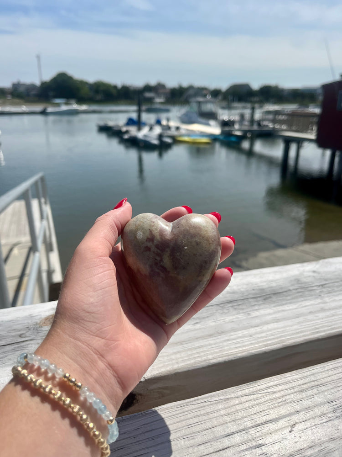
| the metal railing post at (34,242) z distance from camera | 3.1 metres |
